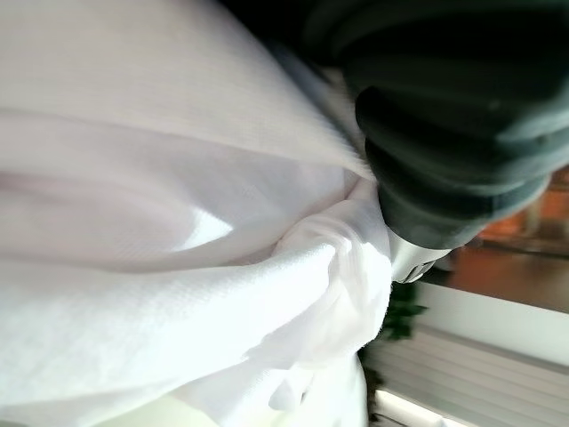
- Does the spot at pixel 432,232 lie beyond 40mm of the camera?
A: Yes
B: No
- A
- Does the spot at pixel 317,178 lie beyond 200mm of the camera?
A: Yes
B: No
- B
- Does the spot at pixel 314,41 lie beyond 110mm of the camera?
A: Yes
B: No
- B
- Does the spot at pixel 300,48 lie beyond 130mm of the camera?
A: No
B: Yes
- A
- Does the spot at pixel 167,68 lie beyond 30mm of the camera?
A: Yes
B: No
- A
